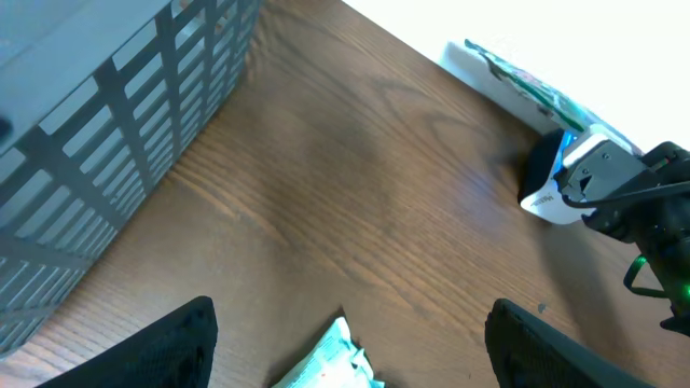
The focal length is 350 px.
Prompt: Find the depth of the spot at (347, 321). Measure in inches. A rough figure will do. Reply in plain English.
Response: Close to 15 in.

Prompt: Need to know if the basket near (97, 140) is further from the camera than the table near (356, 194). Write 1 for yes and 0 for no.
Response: 0

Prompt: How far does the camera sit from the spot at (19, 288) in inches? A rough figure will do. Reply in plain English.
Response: Maybe 7 in.

